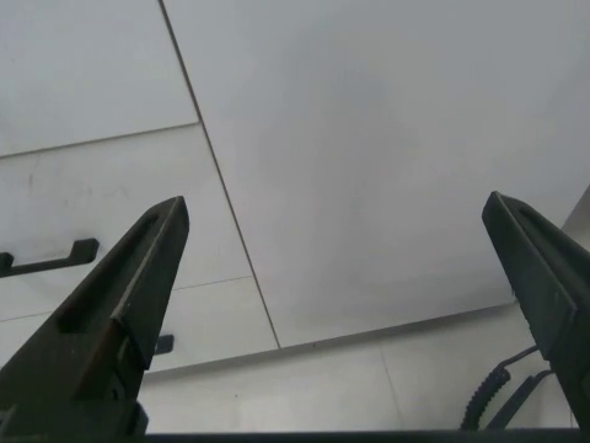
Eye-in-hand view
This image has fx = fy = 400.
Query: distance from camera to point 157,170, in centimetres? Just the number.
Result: 32.6
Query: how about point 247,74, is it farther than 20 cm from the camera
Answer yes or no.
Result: yes
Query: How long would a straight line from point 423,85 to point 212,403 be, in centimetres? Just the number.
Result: 61.2
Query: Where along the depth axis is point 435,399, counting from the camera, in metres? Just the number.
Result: 0.655
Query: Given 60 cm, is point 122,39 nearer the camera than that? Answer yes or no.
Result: yes
